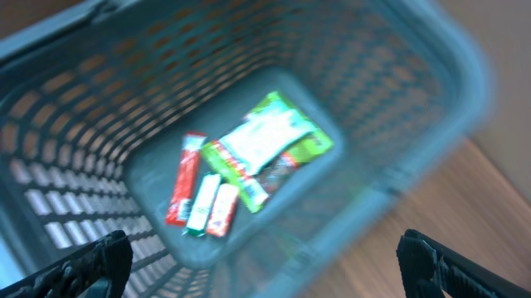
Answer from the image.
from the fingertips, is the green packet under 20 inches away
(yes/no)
Yes.
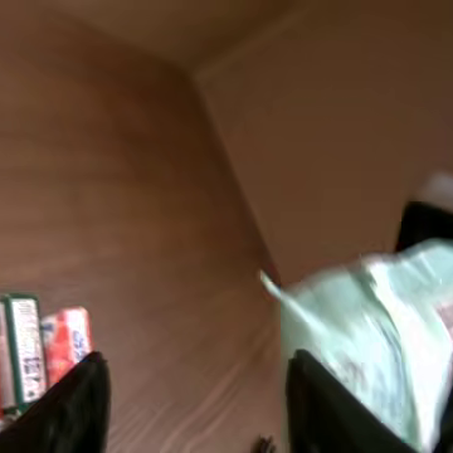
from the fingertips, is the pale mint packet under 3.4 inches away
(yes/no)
Yes.
